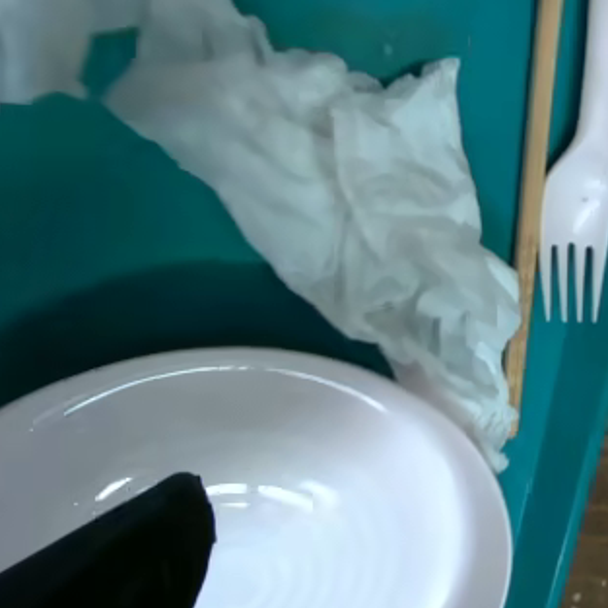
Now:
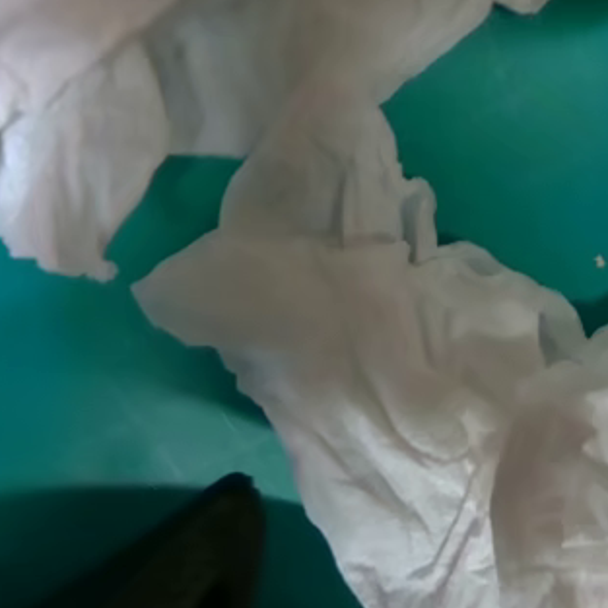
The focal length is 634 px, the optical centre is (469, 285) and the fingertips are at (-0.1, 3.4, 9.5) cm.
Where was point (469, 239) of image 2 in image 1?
[294, 46]
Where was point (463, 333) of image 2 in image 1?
[305, 100]
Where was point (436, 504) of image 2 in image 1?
[322, 211]
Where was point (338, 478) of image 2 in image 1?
[260, 209]
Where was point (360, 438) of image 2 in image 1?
[264, 177]
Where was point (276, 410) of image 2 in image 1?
[207, 173]
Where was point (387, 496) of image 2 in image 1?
[293, 214]
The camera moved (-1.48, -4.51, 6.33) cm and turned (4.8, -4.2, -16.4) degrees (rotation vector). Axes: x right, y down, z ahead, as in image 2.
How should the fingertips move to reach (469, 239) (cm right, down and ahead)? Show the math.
In image 1: (294, 46)
Lens distortion: small
Without the rotation = (294, 46) rotated by (-4.8, 4.2, 16.4) degrees = (410, 76)
Shift in y = 76 - 239 = -163 px
Pixels from centre = 76 - 285 = -209 px
Depth = (focal length · move down - pixels from centre · move ahead) / shift = (634 · (-4.51) - (-209) · 6.33) / (-163) = (-2859.34 - (-1322.97)) / (-163) = -1536.37 / (-163) = 9.4 cm
Right of the camera = (x - centre x) · depth / focal length = (469 - 469) · 9.4 / 634 = 0.0 cm
Down from the camera = (y - centre y) · depth / focal length = (239 - 285) · 9.4 / 634 = -0.7 cm
From the fingertips = (right, down, depth) - fingertips = (0.0, -0.7, 9.4) - (-0.1, 3.4, 9.5) = (0.1, -4.1, -0.1) cm
Between the fingers? no
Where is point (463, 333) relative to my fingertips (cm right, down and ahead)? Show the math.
In image 1: (305, 100)
Lens distortion: small
Without the rotation = (305, 100) rotated by (-4.8, 4.2, 16.4) degrees = (405, 127)
Shift in y = 127 - 333 = -206 px
Pixels from centre = 127 - 285 = -158 px
Depth = (focal length · move down - pixels from centre · move ahead) / shift = (634 · (-4.51) - (-158) · 6.33) / (-206) = (-2859.34 - (-1000.14)) / (-206) = -1859.2 / (-206) = 9.0 cm
Right of the camera = (x - centre x) · depth / focal length = (463 - 469) · 9.0 / 634 = -0.1 cm
Down from the camera = (y - centre y) · depth / focal length = (333 - 285) · 9.0 / 634 = 0.7 cm
From the fingertips = (right, down, depth) - fingertips = (-0.1, 0.7, 9.0) - (-0.1, 3.4, 9.5) = (0.0, -2.7, -0.5) cm
Between the fingers? no
